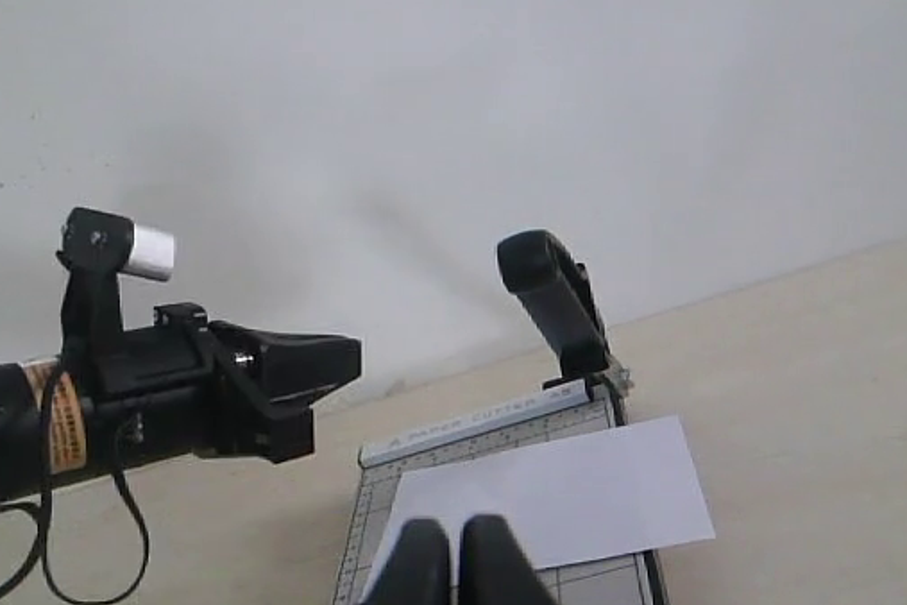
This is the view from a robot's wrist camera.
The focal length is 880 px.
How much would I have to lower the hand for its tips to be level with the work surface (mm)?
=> 269
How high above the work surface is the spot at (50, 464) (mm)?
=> 207
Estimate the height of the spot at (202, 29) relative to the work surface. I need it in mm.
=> 322
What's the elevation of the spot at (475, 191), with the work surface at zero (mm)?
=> 147
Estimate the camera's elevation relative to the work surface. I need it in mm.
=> 348
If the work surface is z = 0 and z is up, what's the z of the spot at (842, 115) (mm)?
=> 108
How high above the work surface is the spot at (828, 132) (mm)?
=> 98
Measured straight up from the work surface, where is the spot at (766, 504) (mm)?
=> 0
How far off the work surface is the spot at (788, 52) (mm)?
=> 163
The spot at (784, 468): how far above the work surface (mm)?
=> 0
